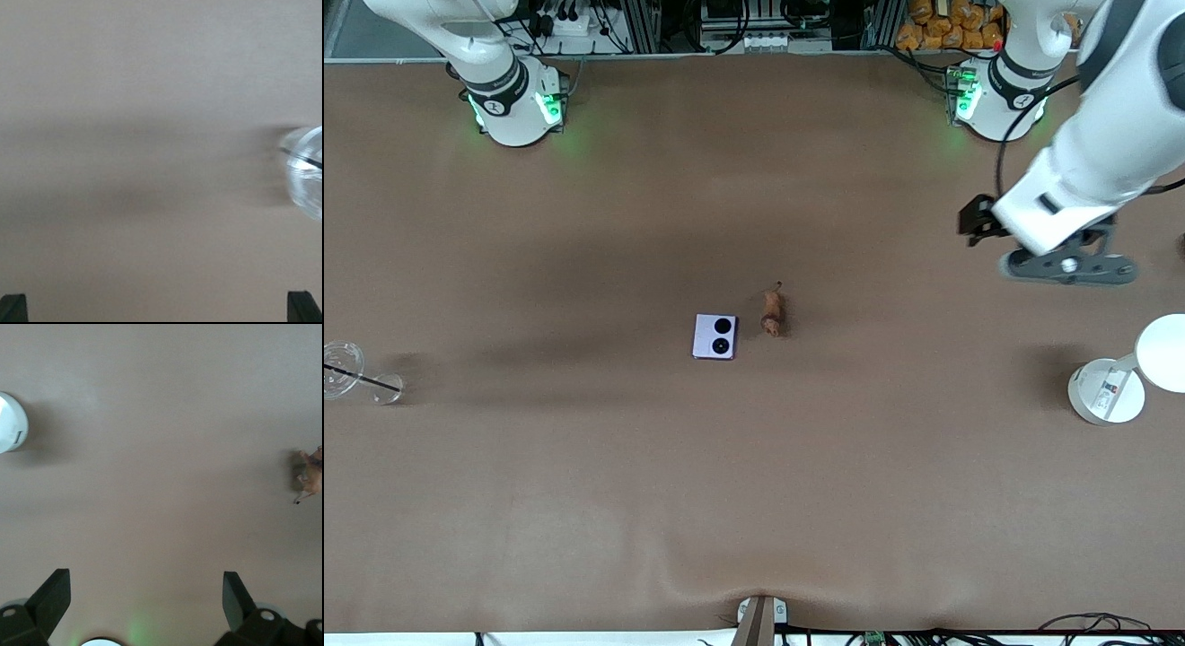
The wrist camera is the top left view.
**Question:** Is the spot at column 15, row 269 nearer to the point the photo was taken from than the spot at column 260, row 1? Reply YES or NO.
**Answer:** NO.

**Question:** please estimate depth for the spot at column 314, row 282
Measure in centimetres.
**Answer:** Depth: 57 centimeters.

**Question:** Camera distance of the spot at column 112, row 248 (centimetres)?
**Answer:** I'd say 58 centimeters.

